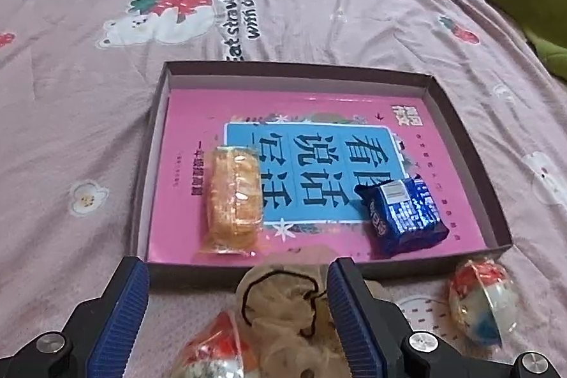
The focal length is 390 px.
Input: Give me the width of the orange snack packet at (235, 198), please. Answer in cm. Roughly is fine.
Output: ~4 cm
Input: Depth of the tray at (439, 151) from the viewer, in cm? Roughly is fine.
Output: ~36 cm
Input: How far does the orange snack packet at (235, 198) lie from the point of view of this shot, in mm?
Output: ~286 mm
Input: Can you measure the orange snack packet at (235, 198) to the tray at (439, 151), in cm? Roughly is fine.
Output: ~22 cm
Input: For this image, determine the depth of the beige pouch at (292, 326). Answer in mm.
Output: ~210 mm
